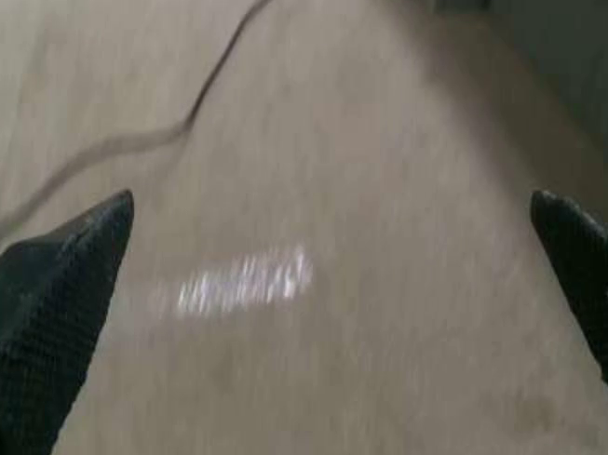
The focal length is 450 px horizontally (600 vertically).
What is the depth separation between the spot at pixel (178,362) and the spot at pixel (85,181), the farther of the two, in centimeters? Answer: 10.9 cm
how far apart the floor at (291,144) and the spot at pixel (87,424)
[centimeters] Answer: 34.3 cm
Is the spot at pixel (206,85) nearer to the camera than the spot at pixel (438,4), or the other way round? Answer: the spot at pixel (206,85)
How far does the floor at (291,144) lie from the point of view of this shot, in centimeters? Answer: 60.8 cm
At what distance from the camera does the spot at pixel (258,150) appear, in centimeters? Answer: 59.9 cm
